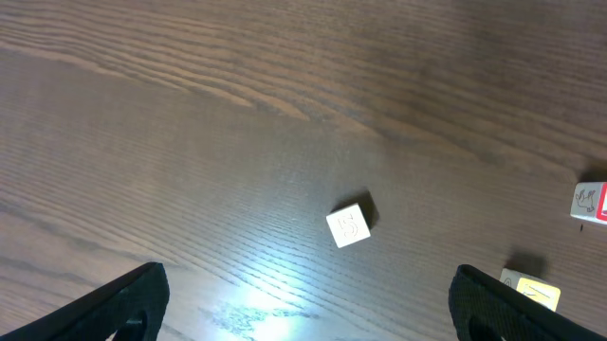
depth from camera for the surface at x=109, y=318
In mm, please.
69 mm
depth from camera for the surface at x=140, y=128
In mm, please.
348 mm
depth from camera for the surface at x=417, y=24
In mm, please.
301 mm
